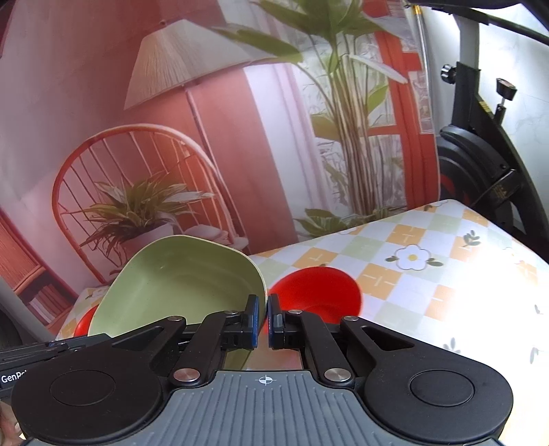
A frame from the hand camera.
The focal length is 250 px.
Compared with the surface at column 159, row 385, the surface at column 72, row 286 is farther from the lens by fifty-four centimetres.
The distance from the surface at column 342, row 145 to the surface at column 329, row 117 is seven centimetres.
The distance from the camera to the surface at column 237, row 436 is four centimetres.
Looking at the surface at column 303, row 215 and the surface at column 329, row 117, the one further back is the surface at column 303, row 215.
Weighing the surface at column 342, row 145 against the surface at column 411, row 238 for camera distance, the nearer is the surface at column 411, row 238.
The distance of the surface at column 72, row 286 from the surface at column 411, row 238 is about eighty-four centimetres.
